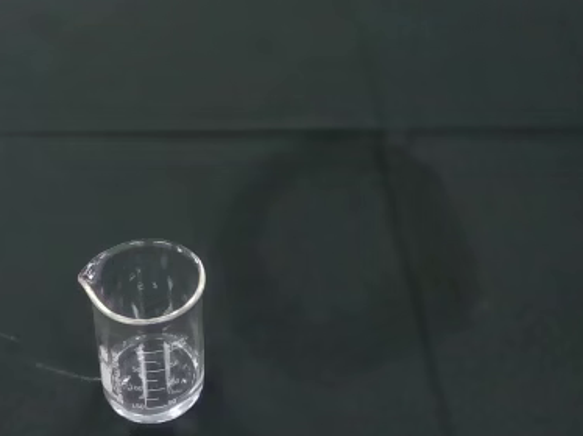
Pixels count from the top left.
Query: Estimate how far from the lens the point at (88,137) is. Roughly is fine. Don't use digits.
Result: Seventy-eight centimetres.
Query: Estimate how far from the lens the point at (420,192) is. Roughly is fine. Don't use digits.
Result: Seventy-six centimetres.
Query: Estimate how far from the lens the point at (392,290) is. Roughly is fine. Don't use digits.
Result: Sixty-eight centimetres.
